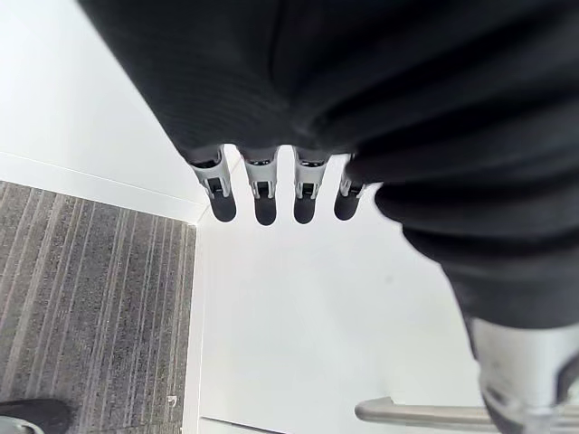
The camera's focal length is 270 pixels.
Is there a metal bar handle in this image? (yes/no)
Answer:
yes
the depth at the spot at pixel (x=457, y=236)? Answer in metres.
Answer:
0.063
How far is the spot at pixel (x=158, y=108) away from the spot at pixel (x=542, y=325)? Answer in metres.
Answer:
0.100
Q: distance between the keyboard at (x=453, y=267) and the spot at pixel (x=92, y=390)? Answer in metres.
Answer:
keyboard not visible
Locate a grey striped floor with one point.
Answer:
(x=81, y=298)
